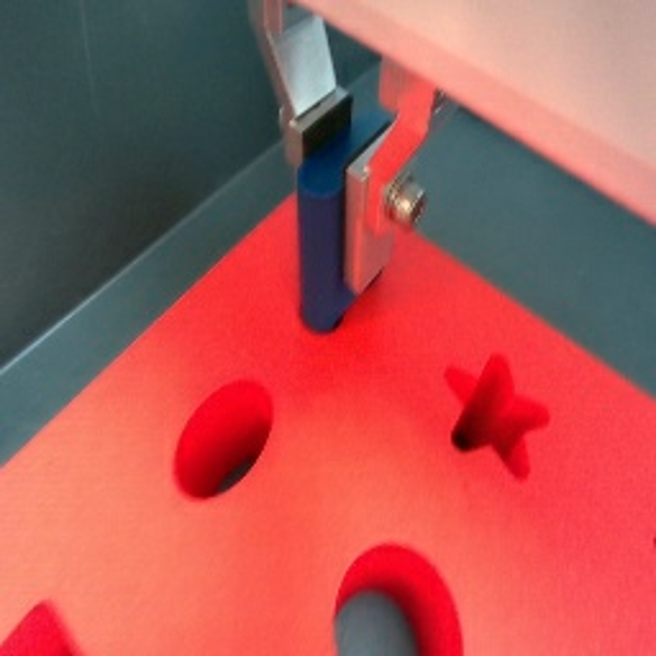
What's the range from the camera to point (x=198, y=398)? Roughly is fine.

0.14 m

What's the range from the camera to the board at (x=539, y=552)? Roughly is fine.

0.12 m

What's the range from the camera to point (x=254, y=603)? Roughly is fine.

0.11 m

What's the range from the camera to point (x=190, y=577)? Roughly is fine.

0.11 m

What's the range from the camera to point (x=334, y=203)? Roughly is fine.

0.12 m

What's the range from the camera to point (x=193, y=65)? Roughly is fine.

0.24 m

